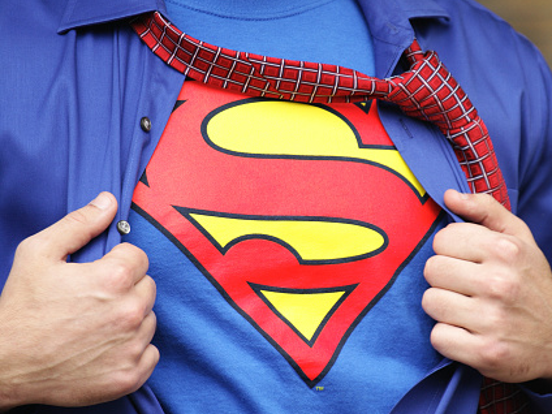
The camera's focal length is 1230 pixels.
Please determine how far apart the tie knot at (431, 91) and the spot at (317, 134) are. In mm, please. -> 76
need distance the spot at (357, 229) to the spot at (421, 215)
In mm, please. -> 42
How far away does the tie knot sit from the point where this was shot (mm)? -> 740
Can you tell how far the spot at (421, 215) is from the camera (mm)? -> 732
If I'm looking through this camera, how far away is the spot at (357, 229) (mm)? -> 716
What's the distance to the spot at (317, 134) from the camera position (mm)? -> 722
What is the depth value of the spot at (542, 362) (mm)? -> 731
